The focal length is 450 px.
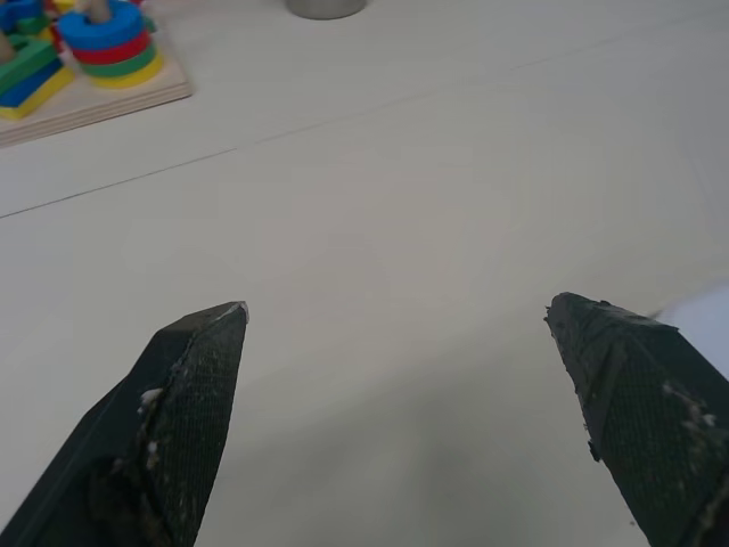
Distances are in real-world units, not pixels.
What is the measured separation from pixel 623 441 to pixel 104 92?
1.091 ft

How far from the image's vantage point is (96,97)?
286 mm

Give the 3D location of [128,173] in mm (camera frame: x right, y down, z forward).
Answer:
(-134, -58, 255)

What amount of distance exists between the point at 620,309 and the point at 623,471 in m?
0.029

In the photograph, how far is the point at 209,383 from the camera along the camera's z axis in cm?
7.7

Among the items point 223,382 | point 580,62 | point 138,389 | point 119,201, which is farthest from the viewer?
point 580,62

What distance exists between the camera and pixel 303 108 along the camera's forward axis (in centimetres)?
28.5

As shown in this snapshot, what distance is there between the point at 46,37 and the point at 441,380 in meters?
0.342

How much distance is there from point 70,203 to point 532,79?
29.0 centimetres

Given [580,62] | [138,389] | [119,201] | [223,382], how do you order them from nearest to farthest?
[138,389] → [223,382] → [119,201] → [580,62]

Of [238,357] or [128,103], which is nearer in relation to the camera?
[238,357]

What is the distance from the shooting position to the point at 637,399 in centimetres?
7.1

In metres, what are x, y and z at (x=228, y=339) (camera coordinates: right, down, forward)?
(-0.027, 0.013, 0.089)

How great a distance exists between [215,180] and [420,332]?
0.483 ft

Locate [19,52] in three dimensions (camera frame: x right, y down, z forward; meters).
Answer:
(-0.209, -0.135, 0.273)

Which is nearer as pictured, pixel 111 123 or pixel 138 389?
pixel 138 389

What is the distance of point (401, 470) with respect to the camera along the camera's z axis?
5.00 inches

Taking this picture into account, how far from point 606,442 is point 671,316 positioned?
12.1 cm

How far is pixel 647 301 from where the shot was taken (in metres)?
0.179

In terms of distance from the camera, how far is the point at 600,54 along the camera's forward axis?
1.032ft

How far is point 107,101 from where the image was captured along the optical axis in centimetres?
28.5

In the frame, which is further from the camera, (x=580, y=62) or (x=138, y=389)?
(x=580, y=62)

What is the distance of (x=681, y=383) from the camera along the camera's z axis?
0.207 feet
